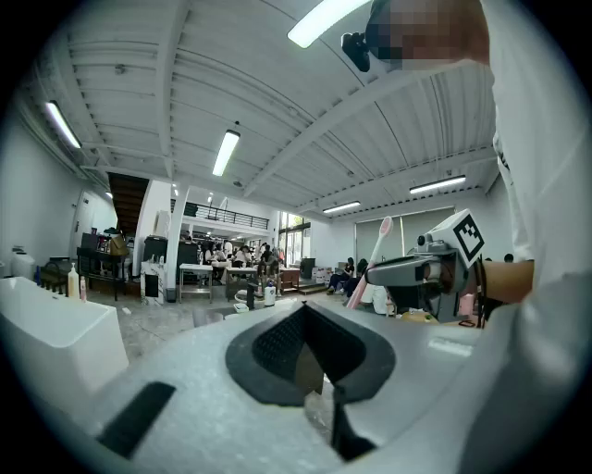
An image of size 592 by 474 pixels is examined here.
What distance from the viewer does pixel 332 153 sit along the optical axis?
219.3 cm

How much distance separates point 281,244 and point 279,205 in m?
2.08

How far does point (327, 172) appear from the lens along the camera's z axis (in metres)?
2.79

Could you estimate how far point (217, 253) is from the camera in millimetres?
3752

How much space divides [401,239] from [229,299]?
17.935ft

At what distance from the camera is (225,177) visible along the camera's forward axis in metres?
3.00

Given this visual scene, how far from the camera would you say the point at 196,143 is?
72.14 inches

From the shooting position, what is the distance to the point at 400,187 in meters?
3.04

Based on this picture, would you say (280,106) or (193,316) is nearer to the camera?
(193,316)

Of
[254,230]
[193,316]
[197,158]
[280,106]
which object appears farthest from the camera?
[254,230]

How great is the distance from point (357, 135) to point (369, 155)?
0.56 meters

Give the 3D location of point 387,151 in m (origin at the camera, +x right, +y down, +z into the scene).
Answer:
(1.503, -1.450, 1.946)

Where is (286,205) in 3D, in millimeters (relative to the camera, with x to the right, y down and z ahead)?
(-430, -1003, 4586)

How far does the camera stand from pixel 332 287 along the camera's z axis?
168.42 inches

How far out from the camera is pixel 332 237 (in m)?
5.61

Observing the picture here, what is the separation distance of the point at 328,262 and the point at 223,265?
3.93 meters

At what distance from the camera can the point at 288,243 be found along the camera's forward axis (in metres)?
5.86

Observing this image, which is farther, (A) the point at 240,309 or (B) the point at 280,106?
(B) the point at 280,106

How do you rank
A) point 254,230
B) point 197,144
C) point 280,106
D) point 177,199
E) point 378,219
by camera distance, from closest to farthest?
point 280,106 → point 197,144 → point 177,199 → point 378,219 → point 254,230

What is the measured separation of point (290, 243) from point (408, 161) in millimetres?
4813

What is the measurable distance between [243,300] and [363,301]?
1796 millimetres

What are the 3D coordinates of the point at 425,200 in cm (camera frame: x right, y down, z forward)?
(394.6, -110.9, 340.3)

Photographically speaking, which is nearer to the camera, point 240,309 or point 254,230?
point 240,309
